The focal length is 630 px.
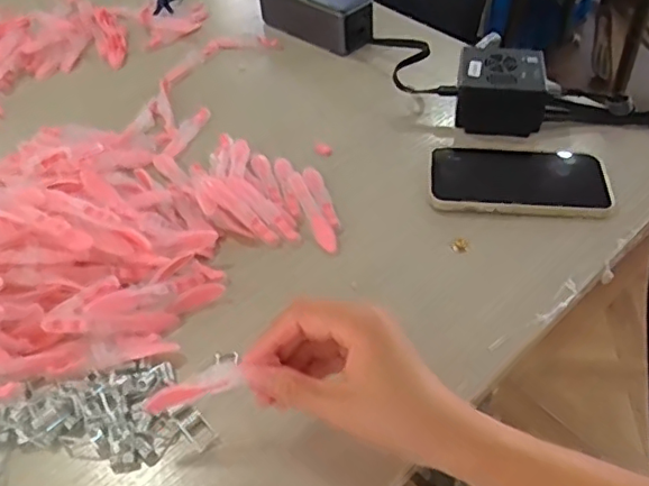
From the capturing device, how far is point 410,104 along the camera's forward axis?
577 millimetres

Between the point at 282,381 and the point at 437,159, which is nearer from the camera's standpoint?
the point at 282,381

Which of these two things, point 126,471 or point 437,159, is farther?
point 437,159

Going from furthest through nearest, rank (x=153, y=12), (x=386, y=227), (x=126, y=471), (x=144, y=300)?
(x=153, y=12) → (x=386, y=227) → (x=144, y=300) → (x=126, y=471)

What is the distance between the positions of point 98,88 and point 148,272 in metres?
0.275

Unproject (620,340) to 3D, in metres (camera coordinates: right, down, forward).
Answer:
(0.610, 0.202, 1.245)

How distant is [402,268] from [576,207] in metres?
0.152

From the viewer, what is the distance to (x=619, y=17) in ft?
5.285

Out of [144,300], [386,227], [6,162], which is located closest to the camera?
[144,300]

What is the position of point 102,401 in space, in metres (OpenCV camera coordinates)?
(-0.130, 0.093, 0.392)

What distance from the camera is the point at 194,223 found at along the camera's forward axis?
0.487 meters

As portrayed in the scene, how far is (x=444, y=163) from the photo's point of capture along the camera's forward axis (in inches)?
19.91

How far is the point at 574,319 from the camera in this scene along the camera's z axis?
4.164 ft

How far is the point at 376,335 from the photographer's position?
0.324 meters

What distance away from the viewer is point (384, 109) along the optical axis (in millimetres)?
585

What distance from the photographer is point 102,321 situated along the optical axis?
1.361 feet

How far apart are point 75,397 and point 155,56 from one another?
39.2 centimetres

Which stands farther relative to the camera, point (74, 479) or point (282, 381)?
point (74, 479)

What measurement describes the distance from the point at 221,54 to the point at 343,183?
0.235 meters

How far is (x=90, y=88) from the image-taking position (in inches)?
25.14

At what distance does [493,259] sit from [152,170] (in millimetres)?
288

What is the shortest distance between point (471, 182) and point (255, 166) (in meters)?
0.178

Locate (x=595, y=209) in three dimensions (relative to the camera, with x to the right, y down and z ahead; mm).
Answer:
(212, -26, 473)
